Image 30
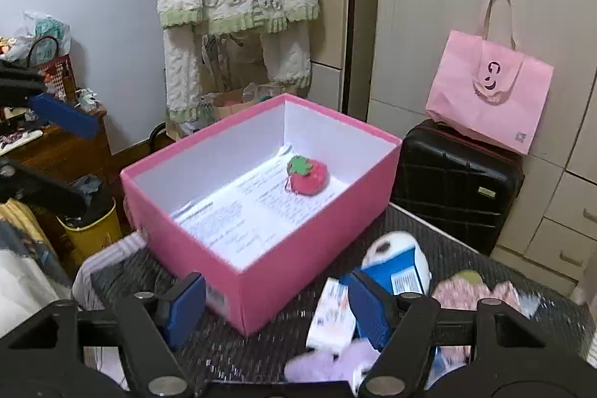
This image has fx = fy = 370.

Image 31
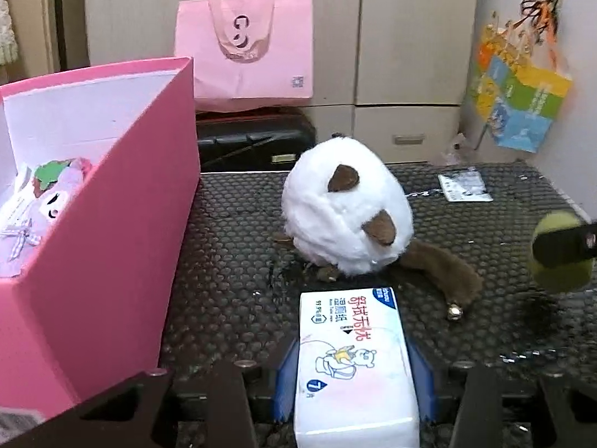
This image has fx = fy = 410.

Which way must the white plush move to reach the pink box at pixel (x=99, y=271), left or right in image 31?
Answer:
left
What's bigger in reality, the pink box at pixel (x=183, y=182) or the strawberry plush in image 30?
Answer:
pink box
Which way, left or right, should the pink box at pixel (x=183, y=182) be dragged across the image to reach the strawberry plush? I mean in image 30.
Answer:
right
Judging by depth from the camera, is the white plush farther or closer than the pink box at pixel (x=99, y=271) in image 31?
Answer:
farther
